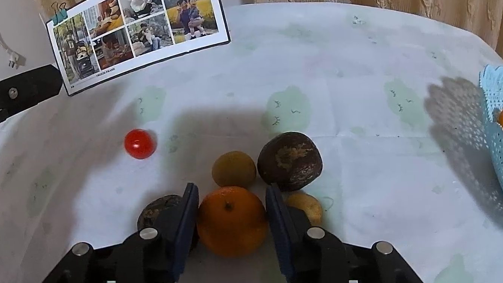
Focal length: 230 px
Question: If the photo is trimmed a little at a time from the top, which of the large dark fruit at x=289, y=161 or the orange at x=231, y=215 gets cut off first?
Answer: the large dark fruit

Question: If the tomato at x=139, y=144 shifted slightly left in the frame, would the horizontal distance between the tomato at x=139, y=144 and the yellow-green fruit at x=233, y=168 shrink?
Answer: no

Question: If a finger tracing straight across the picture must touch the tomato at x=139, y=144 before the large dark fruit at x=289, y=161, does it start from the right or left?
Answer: left

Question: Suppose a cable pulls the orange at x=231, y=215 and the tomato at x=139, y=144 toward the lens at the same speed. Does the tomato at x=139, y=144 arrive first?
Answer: no

